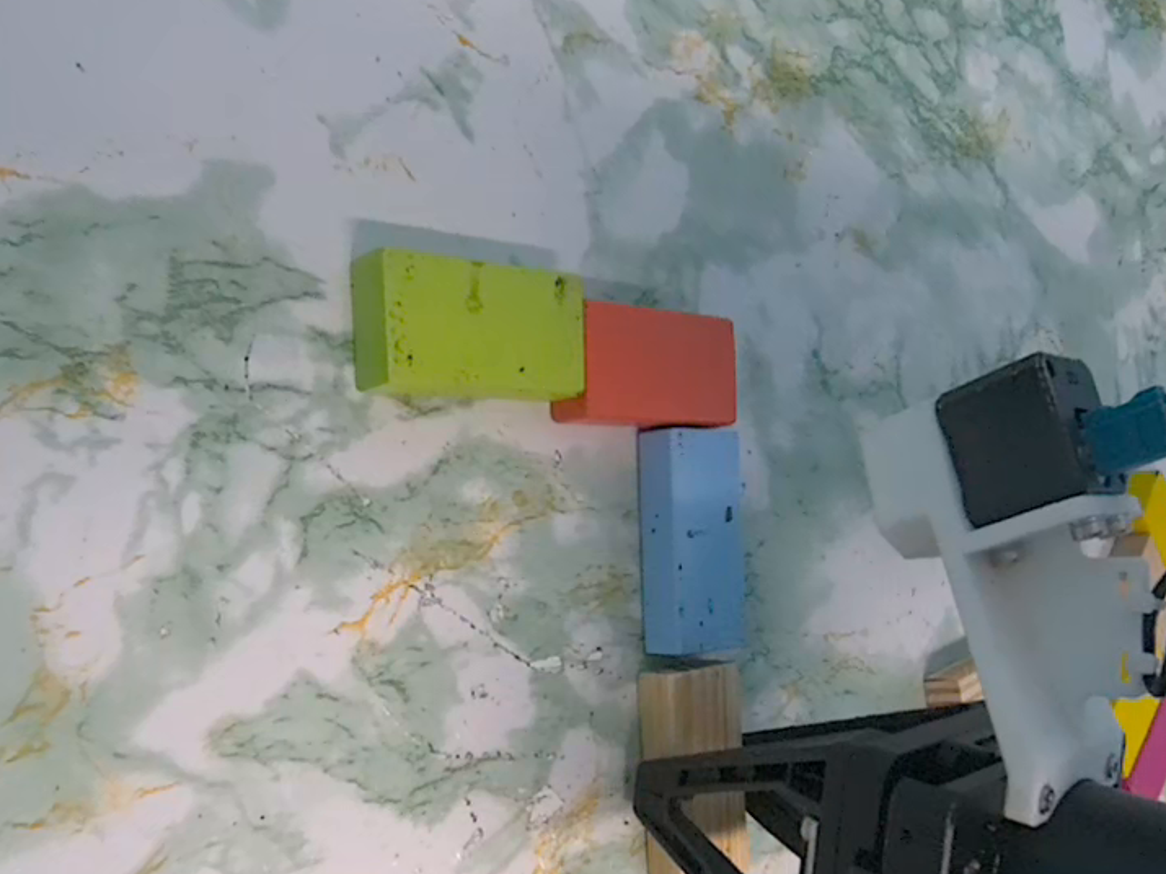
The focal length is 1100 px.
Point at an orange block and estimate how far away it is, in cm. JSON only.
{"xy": [656, 359], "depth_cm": 30.3}
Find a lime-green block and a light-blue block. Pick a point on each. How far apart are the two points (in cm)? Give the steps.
Lime-green block: pixel (460, 325), depth ≈ 26.3 cm
Light-blue block: pixel (689, 460), depth ≈ 31.3 cm
Offset across the image ≈ 6.9 cm
Depth offset = 31.3 - 26.3 = 5.0 cm
Total distance = √(offset across the image² + depth offset²) = √(6.9² + 5.0²) = 8.5 cm
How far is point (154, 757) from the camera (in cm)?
23.2
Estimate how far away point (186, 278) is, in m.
0.24
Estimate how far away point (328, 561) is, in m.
0.26
